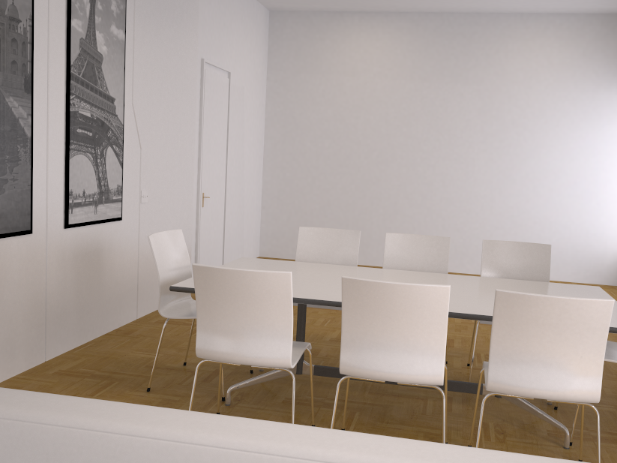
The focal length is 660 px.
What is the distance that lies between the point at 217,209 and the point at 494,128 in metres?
3.86

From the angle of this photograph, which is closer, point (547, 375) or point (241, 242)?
point (547, 375)

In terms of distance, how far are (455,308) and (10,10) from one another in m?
3.02

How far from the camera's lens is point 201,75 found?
23.5 ft

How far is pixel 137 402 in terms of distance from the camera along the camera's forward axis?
3828 mm

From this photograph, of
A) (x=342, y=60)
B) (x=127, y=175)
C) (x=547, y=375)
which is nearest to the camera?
(x=547, y=375)

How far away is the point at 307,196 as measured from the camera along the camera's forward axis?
9518 mm

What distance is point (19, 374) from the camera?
166 inches

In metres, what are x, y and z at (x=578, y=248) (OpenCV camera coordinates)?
(3.59, 0.22, 8.76)

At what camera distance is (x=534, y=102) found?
8.71 m

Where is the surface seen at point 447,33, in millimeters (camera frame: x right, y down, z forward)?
(1864, -2658, 8887)

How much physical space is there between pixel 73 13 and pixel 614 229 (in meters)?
7.11

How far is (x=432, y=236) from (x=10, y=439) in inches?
149

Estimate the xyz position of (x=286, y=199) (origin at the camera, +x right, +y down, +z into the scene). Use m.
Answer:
(-0.31, -0.46, 9.59)

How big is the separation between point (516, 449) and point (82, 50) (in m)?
3.74

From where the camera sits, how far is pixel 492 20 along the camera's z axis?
8.74 metres

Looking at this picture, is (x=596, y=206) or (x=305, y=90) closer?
(x=596, y=206)

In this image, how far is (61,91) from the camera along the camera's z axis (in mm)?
4443

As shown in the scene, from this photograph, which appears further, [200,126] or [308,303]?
[200,126]

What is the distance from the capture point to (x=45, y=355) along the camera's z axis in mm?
4495

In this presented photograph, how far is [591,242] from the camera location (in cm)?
872

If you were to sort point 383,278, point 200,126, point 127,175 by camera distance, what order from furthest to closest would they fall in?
1. point 200,126
2. point 127,175
3. point 383,278

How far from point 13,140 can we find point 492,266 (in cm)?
325
